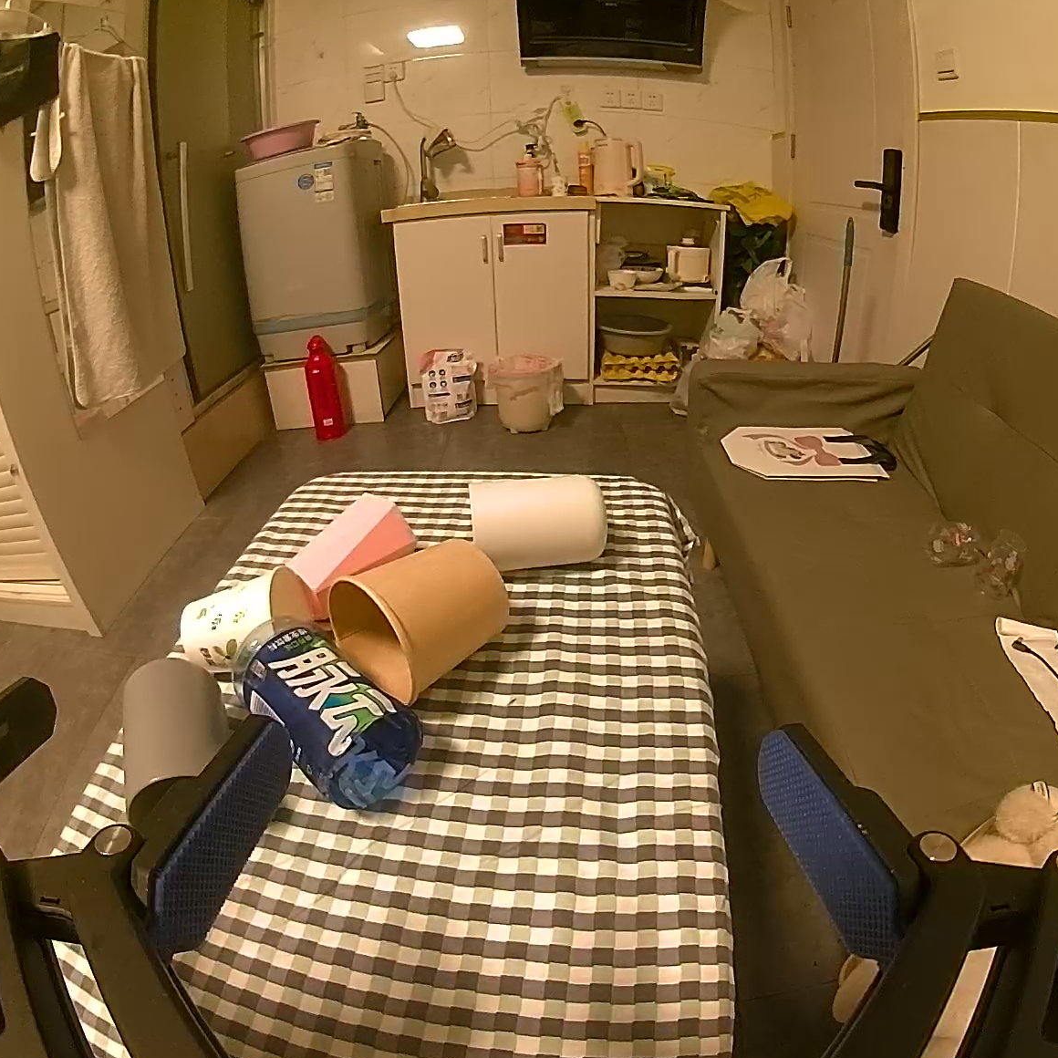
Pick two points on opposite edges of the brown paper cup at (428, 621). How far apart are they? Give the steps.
True size ≈ 7.3 cm
Edge pixels: (383, 565), (460, 662)
Apparent size = √((460 - 383)² + (662 - 565)²) = 124 px
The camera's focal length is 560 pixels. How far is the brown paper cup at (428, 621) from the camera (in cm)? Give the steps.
Distance from the camera = focal length × true size / apparent size = 560 × 7.3 / 124 = 33.0 cm
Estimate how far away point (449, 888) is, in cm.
24.5
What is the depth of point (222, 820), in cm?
7.6
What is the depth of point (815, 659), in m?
0.63
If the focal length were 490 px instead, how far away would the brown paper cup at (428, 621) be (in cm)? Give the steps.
Distance from the camera = focal length × true size / apparent size = 490 × 7.3 / 124 = 28.8 cm
